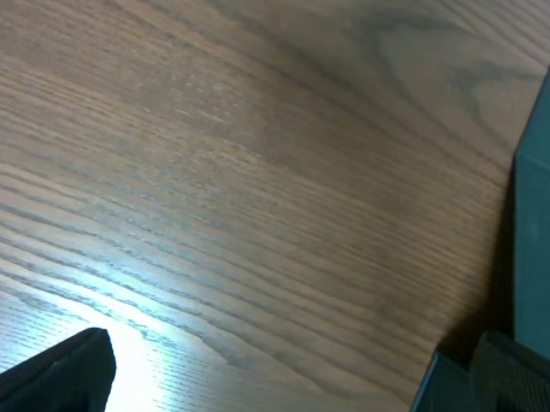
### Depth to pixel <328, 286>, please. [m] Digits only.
0.281

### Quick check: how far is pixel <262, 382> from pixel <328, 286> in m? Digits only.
0.084

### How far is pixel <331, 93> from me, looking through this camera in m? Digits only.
0.274

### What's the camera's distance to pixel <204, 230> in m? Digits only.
0.267

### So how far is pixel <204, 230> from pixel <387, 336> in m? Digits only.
0.157

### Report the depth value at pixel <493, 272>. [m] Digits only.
0.299

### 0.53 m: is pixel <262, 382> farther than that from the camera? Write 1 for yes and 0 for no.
0

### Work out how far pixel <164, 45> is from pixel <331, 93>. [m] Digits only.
0.114

